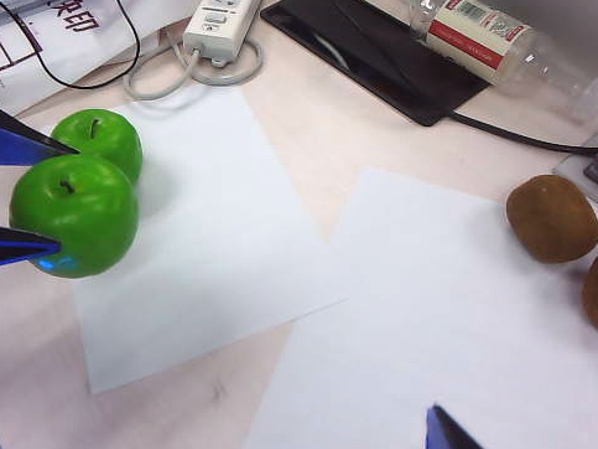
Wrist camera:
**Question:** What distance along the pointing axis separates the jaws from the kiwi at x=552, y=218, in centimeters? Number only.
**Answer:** 29.9

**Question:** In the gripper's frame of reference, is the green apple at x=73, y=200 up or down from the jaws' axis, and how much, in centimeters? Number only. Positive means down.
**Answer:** 10.4

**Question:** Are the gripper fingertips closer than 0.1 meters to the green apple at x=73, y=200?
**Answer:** No

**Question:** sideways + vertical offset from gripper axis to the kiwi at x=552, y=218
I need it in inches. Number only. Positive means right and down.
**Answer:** (8.9, 6.3)

